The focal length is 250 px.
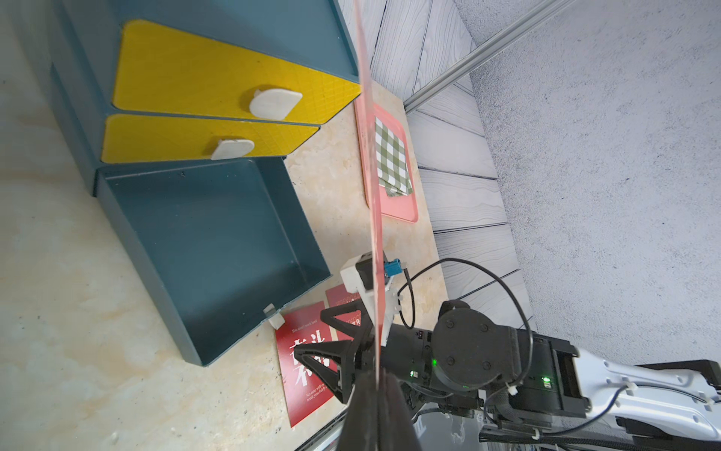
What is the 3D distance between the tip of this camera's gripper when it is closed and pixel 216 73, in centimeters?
18.2

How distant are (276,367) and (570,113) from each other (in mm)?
840

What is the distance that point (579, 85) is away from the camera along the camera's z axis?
2.048ft

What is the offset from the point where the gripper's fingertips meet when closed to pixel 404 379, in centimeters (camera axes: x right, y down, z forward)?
(3.9, 9.0, 16.9)

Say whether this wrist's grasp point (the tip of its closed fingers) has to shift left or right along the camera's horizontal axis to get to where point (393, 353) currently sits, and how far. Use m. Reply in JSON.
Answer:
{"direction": "right", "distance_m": 0.027}

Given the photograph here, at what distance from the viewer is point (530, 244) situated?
70.3cm

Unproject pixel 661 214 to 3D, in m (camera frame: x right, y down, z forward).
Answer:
(0.641, -0.047, 0.548)

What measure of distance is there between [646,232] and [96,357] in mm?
937

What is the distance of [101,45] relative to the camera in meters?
0.124

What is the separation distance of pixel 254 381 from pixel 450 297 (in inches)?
26.45

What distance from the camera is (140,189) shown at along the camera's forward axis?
27.2 centimetres

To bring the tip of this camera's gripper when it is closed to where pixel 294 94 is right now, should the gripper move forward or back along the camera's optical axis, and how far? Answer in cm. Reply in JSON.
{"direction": "forward", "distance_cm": 10.2}

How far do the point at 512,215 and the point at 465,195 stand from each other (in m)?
0.144

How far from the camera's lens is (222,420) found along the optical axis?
11.20 inches

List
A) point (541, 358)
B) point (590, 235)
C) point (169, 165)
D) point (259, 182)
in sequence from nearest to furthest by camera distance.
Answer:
point (541, 358) → point (169, 165) → point (259, 182) → point (590, 235)

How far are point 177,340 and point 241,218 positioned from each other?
0.502 ft

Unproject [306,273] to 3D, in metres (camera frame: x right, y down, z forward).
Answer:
(-0.096, 0.055, 0.399)

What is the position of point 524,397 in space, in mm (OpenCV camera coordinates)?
(141, 135, 226)

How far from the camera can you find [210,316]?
29.6cm

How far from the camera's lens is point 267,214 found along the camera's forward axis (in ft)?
1.246

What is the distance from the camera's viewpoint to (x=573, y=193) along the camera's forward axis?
2.099 ft

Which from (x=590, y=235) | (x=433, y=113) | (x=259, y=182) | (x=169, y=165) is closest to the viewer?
(x=169, y=165)

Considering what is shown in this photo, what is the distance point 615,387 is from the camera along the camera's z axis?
0.764 feet

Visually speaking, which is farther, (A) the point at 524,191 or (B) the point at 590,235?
(A) the point at 524,191

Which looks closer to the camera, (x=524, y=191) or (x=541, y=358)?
(x=541, y=358)

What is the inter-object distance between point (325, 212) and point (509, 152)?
0.579 metres

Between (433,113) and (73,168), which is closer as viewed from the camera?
(73,168)
